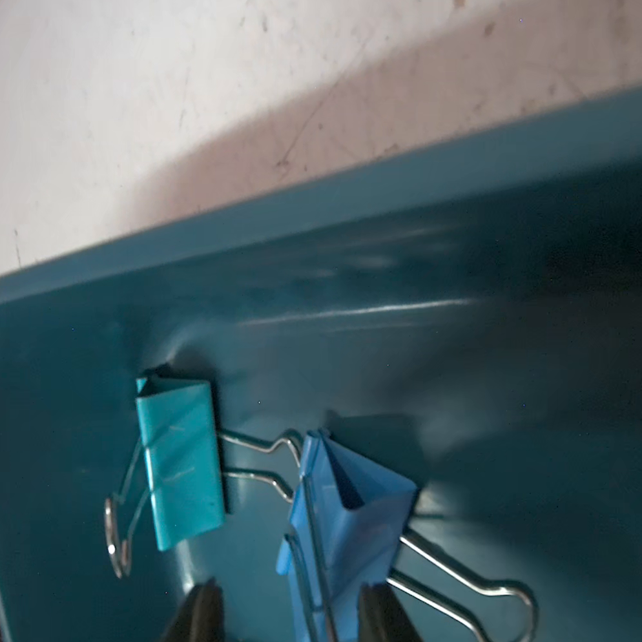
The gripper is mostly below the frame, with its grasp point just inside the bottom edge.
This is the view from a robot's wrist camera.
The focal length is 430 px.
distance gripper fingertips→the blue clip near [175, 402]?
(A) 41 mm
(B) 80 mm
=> (B) 80 mm
